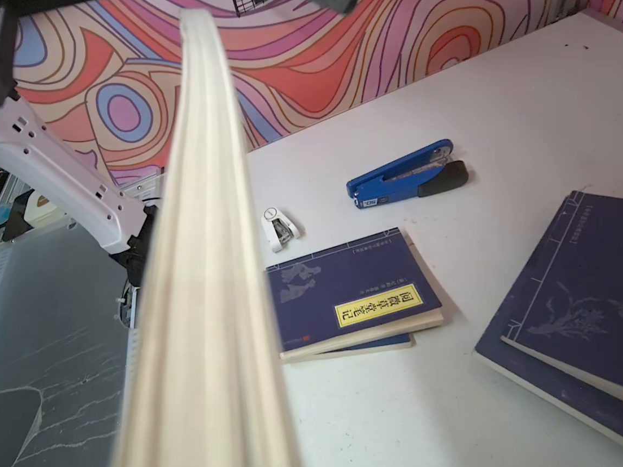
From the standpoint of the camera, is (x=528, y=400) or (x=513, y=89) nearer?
(x=528, y=400)

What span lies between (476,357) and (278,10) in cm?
56.0

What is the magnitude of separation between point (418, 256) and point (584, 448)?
0.225 metres

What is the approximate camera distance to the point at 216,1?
578 mm

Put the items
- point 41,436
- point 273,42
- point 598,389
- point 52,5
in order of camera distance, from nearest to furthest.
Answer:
point 52,5 < point 598,389 < point 41,436 < point 273,42

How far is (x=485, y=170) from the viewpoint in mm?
581

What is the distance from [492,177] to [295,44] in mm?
382

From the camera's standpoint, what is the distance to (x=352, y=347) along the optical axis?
467 millimetres

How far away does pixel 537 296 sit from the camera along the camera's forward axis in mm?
418

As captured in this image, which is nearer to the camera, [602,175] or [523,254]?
[523,254]

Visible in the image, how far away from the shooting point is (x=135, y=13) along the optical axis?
1.791 feet

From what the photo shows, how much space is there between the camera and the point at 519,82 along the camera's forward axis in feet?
2.194

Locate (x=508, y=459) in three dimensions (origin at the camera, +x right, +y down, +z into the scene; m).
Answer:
(0.170, 0.191, 0.384)

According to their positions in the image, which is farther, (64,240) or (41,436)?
(64,240)

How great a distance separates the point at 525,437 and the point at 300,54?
60.8 centimetres

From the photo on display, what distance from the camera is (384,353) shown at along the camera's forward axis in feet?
1.501

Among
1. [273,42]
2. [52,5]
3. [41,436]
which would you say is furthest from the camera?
[273,42]

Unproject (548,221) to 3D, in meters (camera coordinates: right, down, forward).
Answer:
(0.274, -0.014, 0.518)

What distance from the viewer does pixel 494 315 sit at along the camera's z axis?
0.425m

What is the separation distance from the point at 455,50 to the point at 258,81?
0.388 metres

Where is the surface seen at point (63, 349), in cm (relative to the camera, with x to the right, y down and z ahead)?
(-41.0, 18.2, 53.2)

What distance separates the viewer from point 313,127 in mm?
723

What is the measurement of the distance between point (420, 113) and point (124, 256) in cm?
53.1
